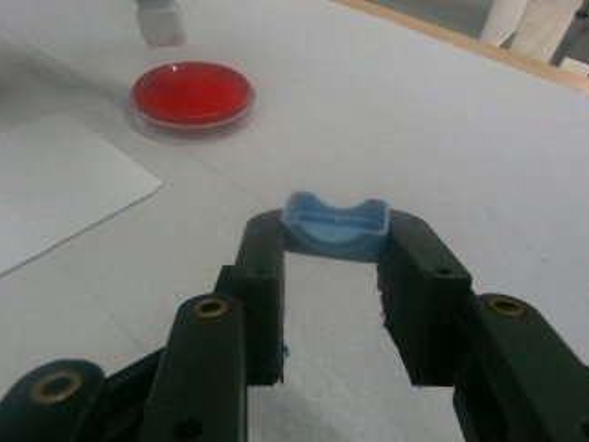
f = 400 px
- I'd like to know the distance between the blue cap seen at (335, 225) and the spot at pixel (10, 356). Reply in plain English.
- The actual distance between the blue cap seen at (335, 225) and the spot at pixel (10, 356) is close to 13.8 centimetres.
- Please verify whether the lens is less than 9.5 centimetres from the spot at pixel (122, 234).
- No
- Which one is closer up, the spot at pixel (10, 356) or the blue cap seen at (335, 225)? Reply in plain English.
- Measured from the camera, the closer of the spot at pixel (10, 356) and the blue cap seen at (335, 225) is the blue cap seen at (335, 225).
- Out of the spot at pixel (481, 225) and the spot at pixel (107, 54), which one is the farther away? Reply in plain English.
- Of the spot at pixel (481, 225) and the spot at pixel (107, 54), the one sitting further away is the spot at pixel (107, 54).
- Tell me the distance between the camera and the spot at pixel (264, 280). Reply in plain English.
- Looking through the camera, the spot at pixel (264, 280) is about 7.4 centimetres away.
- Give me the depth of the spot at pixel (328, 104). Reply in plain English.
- The depth of the spot at pixel (328, 104) is 29.1 centimetres.
